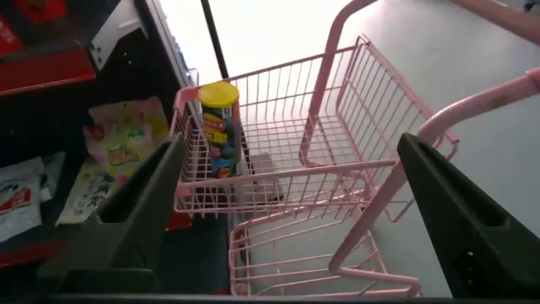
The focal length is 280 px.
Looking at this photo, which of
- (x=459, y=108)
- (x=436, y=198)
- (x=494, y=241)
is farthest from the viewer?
(x=459, y=108)

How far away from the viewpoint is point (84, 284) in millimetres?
62

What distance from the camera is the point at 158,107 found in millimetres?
695

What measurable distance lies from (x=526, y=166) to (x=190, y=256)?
5.437 feet

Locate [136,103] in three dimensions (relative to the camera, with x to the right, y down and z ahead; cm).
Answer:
(-32.4, -12.3, 68.7)

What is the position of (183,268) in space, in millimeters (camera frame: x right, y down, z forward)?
(-296, 407, 985)

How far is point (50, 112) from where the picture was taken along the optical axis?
76.8 centimetres

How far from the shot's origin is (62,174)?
0.820m

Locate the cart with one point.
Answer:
(338,169)

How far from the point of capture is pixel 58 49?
379 millimetres

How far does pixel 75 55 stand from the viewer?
38.4cm

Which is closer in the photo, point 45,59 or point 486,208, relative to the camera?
point 486,208

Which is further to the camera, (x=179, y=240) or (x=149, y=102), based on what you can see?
(x=179, y=240)

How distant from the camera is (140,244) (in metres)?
0.081

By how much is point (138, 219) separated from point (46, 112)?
0.902 m

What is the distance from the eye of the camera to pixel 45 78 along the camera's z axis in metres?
0.390

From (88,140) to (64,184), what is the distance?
24.3 cm

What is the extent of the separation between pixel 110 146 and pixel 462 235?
700 millimetres
